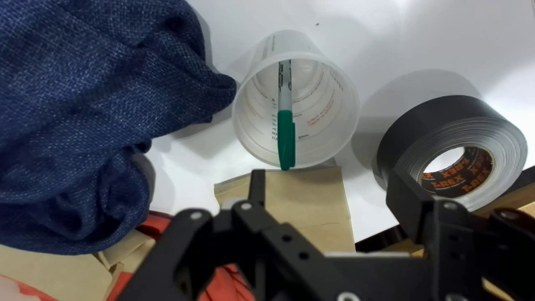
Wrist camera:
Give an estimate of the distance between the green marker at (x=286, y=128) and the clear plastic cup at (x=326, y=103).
roughly 0.05 m
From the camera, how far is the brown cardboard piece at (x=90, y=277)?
roughly 0.38 m
